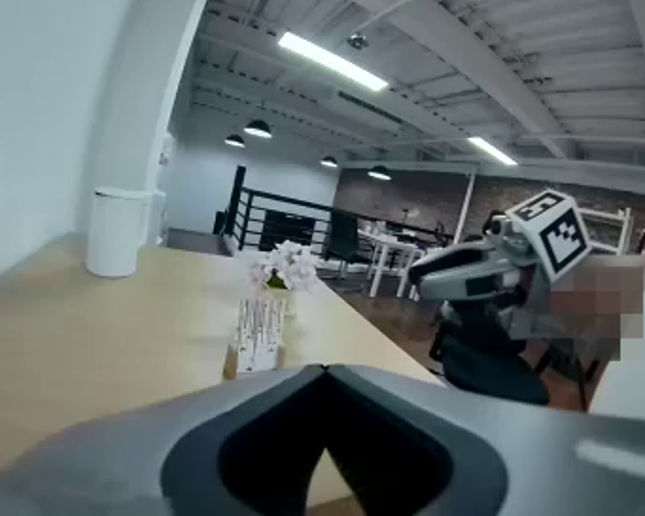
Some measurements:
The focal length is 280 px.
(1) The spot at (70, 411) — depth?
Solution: Roughly 28 centimeters.
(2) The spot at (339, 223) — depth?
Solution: Roughly 372 centimeters.
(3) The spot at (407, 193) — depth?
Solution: Roughly 509 centimeters.
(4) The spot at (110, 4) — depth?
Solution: Roughly 63 centimeters.
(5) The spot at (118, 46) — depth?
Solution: Roughly 86 centimeters.
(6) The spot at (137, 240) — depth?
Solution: Roughly 74 centimeters.
